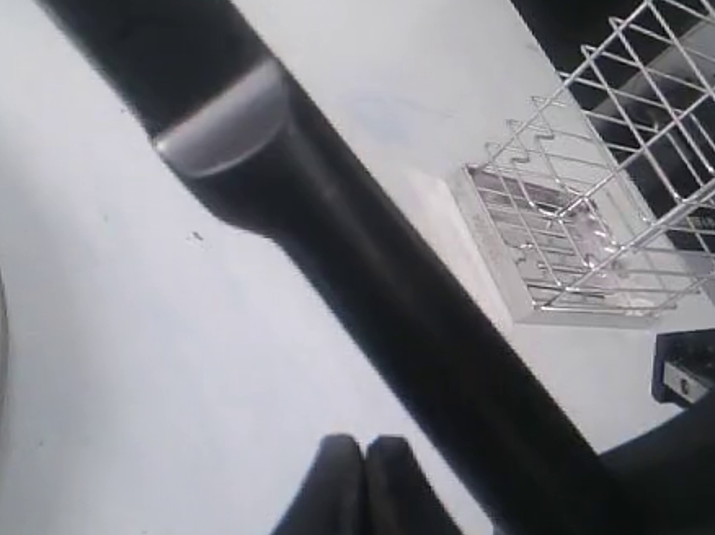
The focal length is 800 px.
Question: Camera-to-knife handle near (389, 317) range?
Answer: About 0.105 m

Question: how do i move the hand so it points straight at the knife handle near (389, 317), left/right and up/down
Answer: Right: 0.003 m, up: 0.030 m

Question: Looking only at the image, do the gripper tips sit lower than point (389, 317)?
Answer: Yes

